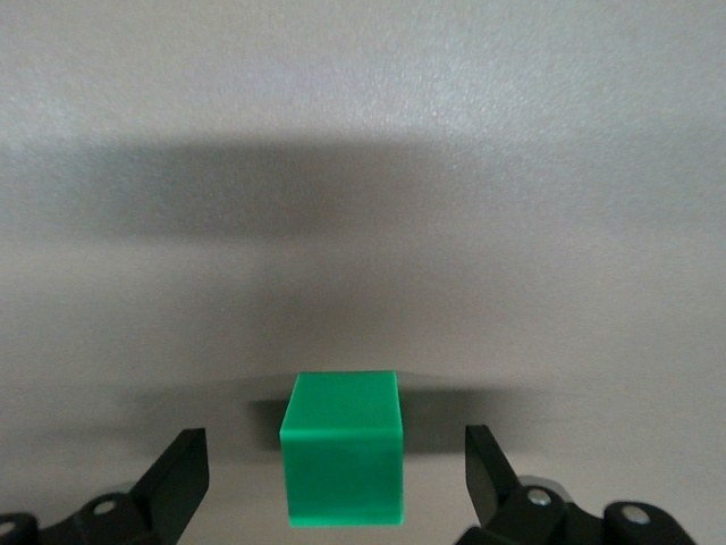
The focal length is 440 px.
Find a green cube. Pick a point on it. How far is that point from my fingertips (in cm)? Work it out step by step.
Where the fingertips would meet: at (336, 434), depth ≈ 16.4 cm
Green cube: at (342, 432), depth ≈ 12.7 cm
Ahead = object depth - fingertip depth = 12.7 - 16.4 = -3.7 cm
Right of the fingertips ≈ 0.4 cm
Down from the fingertips ≈ -1.4 cm
Straight-line distance = √(ahead² + right² + down²) = √((-3.7)² + 0.4² + (-1.4)²) = 4.0 cm
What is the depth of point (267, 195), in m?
0.134
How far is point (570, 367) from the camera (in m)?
0.149
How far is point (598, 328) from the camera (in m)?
0.145
